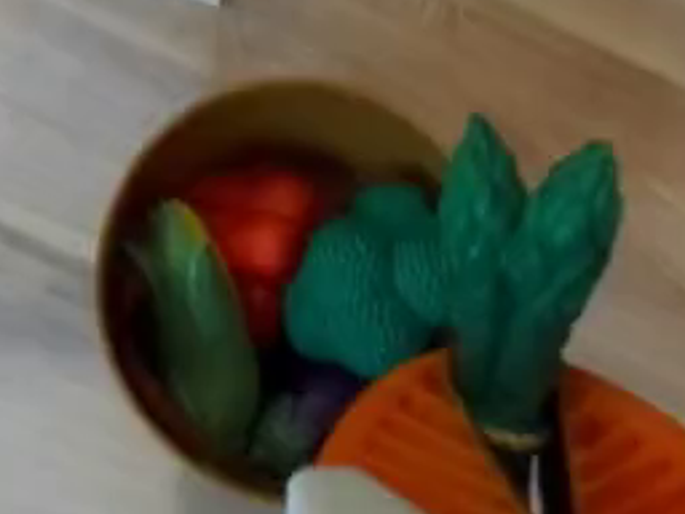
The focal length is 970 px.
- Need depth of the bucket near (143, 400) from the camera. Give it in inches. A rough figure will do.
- Estimated at 12 in.
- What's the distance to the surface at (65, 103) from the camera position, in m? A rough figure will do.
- 0.41 m or so.
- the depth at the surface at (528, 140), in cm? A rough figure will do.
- The surface at (528, 140) sits about 45 cm away.
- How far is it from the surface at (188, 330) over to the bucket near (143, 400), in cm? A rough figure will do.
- Looks like 3 cm.
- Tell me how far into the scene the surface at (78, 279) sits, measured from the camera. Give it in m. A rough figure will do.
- That's 0.40 m.
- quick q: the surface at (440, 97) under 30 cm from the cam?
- nope
